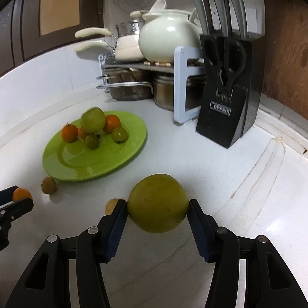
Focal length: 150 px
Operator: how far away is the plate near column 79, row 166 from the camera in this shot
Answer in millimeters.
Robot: ~225 mm
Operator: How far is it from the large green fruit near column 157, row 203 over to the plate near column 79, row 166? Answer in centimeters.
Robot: ~18.5 cm
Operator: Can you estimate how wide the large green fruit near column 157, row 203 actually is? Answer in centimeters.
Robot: ~4.7 cm
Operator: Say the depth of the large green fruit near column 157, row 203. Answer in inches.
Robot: ~4.0 in
